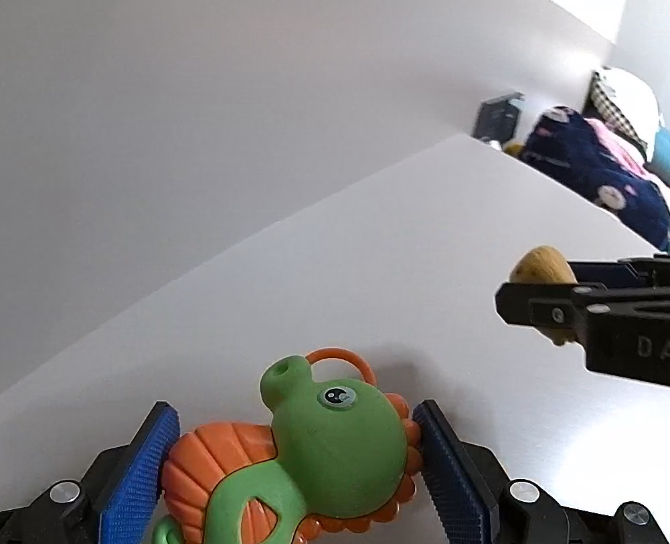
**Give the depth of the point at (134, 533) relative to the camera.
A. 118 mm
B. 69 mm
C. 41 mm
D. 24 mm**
B

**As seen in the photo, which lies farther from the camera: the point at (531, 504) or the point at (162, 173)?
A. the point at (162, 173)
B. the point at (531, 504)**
A

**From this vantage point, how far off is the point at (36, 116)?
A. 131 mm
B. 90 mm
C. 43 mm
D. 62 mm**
A

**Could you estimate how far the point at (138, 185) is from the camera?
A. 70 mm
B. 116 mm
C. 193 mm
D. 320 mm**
C

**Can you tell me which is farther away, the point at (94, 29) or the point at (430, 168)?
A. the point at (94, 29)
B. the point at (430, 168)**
B

